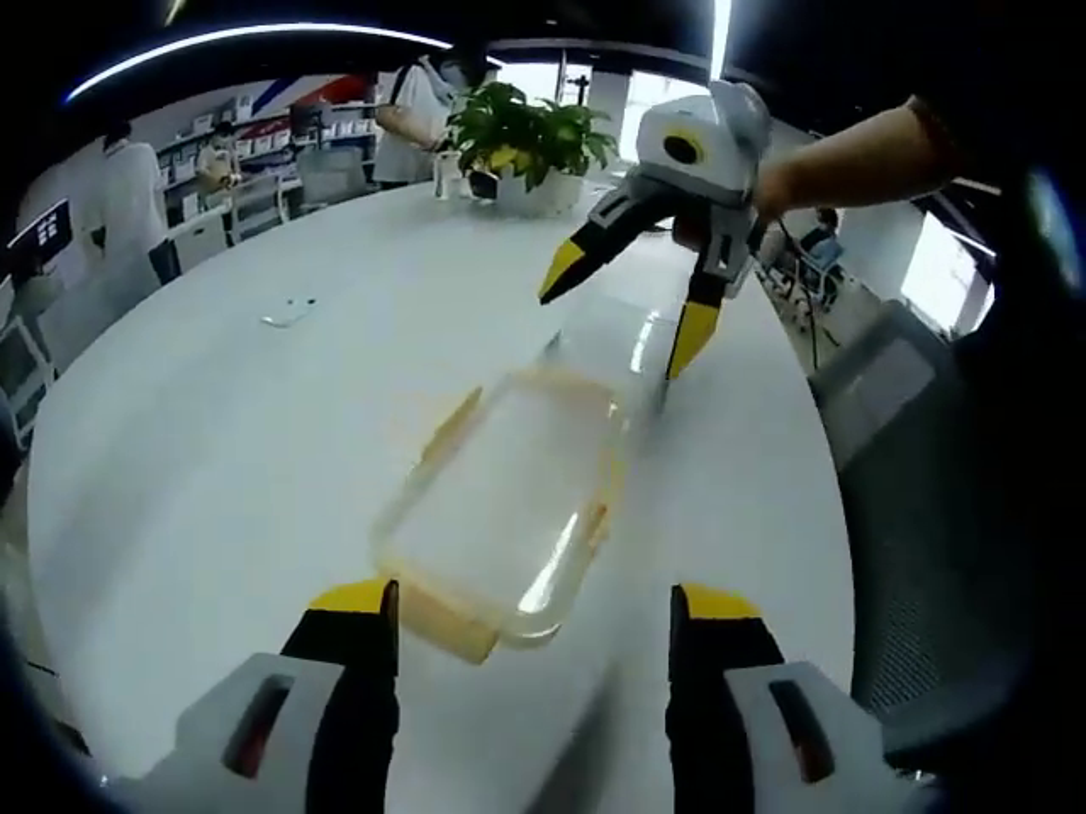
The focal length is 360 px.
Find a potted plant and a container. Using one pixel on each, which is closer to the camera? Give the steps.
Potted plant: at (540, 148), depth: about 59.5 cm
Container: at (492, 535), depth: about 18.3 cm
Comparison: 18.3 < 59.5
Closer: container
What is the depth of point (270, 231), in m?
0.639
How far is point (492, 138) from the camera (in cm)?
57.9
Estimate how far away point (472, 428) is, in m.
0.237
